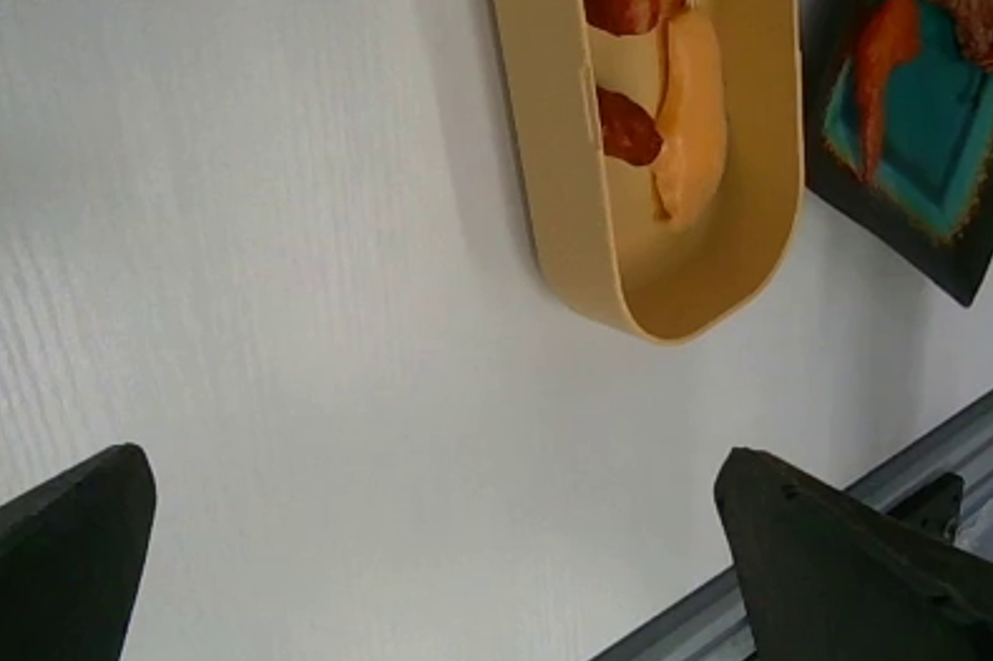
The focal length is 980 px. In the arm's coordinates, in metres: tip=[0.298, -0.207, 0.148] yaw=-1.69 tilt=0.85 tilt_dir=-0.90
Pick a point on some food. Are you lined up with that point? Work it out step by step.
Food: pixel (627, 6)
Spot straight below the gripper: (107, 290)
Offset right in the image ≈ 0.161 m
Offset up in the image ≈ 0.073 m
Image right, in the arm's axes = (cos(yaw), sin(yaw)) = (cos(-1.69), sin(-1.69)) = (-0.119, -0.993)
Image up, in the arm's axes = (-sin(yaw), cos(yaw)) = (0.993, -0.119)
Move = offset right · image right + offset up · image up = 0.161 · (-0.119, -0.993) + 0.073 · (0.993, -0.119) = (0.053, -0.169) m
Target = tip + move = (0.298, -0.207) + (0.053, -0.169) = (0.351, -0.376) m
Length of the move = √(0.053² + (-0.169)²) = 0.177 m
Lined up (within 0.02 m)? 0.177 ≥ 0.02, so no
